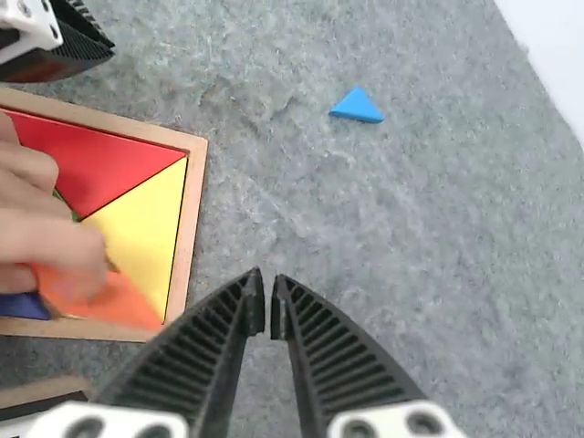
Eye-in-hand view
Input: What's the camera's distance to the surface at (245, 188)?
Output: approximately 27.2 cm
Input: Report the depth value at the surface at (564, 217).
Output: approximately 40.7 cm
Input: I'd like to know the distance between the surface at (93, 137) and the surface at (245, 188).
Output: approximately 9.3 cm
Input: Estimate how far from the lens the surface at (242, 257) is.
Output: approximately 26.2 cm
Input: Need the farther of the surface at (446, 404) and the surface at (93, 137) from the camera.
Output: the surface at (446, 404)
